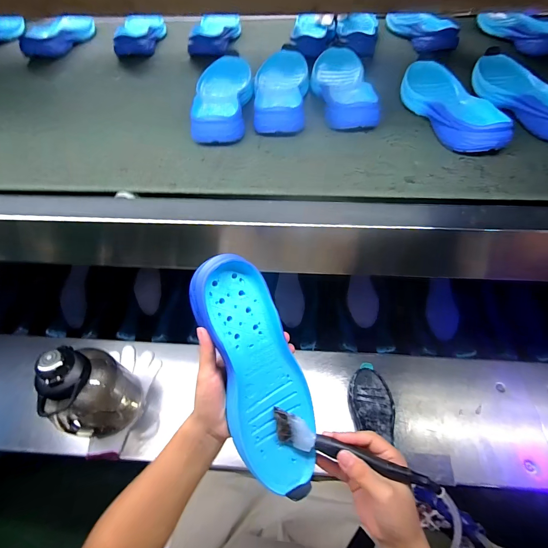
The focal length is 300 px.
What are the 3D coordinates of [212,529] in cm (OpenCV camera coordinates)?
(-11.1, 46.5, 55.0)

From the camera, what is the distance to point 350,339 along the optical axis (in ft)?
2.467

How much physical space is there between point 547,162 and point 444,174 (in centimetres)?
15.3

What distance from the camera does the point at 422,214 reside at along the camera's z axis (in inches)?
13.97

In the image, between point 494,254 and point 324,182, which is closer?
point 324,182

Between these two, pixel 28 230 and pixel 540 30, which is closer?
pixel 540 30

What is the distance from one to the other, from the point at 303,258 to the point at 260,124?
397mm

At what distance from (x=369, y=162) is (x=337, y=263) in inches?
15.41

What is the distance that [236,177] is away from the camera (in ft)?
1.359

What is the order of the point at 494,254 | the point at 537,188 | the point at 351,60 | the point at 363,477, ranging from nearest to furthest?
the point at 363,477, the point at 537,188, the point at 351,60, the point at 494,254

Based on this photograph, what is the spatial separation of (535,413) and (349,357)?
0.391 meters

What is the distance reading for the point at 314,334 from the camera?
75.7 cm

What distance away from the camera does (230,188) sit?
1.322ft

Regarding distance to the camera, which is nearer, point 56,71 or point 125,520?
point 125,520

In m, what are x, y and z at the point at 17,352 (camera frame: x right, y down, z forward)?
(-0.612, 0.186, 0.723)

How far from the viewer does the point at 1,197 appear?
406 mm

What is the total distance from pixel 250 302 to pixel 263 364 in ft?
0.235

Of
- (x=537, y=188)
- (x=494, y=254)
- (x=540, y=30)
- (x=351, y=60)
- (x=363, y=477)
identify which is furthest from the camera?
(x=494, y=254)

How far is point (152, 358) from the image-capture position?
680 mm

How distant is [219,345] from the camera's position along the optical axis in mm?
319

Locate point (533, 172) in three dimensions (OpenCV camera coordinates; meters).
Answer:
(0.349, -0.137, 0.408)

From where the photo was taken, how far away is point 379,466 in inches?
12.24

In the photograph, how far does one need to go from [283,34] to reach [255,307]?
696mm
